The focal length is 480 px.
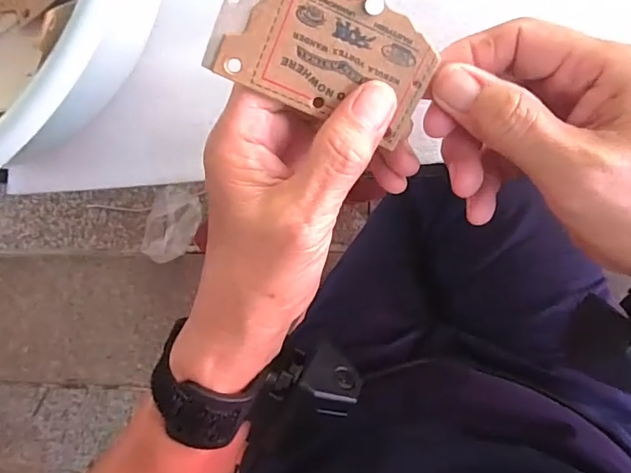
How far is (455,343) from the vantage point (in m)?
0.42

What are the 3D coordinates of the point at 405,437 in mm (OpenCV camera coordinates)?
(58, 126, 319)

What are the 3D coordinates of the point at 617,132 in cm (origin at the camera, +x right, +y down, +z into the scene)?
(10.5, -3.6, 16.2)

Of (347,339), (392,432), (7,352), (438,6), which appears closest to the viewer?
(438,6)

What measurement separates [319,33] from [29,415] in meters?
1.29

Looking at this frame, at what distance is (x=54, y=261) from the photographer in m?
1.15

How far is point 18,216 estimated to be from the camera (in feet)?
3.82

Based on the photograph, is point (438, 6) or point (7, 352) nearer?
point (438, 6)

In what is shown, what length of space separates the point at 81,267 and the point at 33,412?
13.74 inches

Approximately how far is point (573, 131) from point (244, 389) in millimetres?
180

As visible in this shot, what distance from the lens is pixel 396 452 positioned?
0.31 meters

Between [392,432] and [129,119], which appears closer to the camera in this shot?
[129,119]

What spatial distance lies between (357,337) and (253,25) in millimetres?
322

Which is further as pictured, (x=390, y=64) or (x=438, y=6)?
(x=438, y=6)

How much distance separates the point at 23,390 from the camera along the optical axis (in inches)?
44.89

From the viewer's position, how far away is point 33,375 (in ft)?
3.75

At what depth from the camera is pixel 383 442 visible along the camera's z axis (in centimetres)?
31.8

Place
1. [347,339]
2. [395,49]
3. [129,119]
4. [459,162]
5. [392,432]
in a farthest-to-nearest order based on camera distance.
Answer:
[347,339] → [392,432] → [129,119] → [459,162] → [395,49]

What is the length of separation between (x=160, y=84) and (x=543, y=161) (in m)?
0.21

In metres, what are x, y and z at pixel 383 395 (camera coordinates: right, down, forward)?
(0.047, 0.108, 0.343)

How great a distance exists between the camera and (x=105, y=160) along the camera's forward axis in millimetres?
290

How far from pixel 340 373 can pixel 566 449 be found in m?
0.17

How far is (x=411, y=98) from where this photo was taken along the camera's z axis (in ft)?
0.61
